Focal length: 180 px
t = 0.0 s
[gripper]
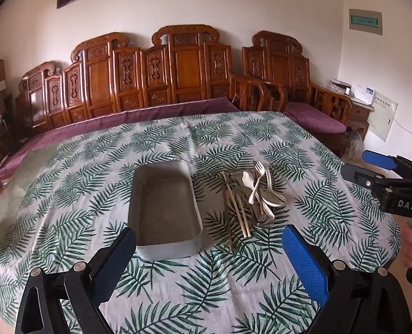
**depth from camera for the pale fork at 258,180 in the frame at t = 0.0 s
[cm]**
40.2cm.

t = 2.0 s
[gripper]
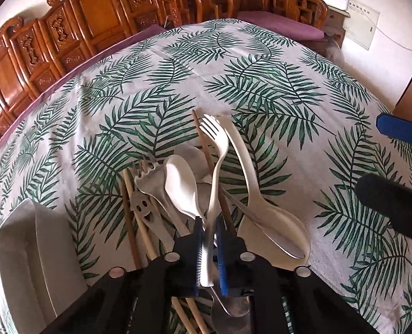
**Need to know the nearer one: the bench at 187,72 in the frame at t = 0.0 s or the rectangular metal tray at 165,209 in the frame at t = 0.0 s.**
The rectangular metal tray.

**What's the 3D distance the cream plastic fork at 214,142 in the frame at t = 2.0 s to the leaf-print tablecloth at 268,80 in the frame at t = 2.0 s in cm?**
14.6cm.

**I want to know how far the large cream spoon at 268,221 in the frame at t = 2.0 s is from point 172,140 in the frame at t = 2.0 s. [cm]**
12.8cm.

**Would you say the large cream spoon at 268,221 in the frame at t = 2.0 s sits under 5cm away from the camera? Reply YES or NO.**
NO.

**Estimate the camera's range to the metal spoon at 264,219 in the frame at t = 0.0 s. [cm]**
33.1cm.

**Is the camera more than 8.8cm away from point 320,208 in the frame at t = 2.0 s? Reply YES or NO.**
YES.

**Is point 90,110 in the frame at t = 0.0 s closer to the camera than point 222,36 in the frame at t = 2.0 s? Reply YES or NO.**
NO.

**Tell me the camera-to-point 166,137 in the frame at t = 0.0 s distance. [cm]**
61.6cm.

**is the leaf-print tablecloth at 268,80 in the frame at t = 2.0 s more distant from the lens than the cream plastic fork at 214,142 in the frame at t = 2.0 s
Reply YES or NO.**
YES.

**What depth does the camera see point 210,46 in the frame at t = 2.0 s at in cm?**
31.7cm.

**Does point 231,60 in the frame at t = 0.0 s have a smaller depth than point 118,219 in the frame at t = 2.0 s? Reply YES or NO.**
NO.

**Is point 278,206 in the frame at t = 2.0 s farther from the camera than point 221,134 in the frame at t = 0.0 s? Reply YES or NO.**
NO.

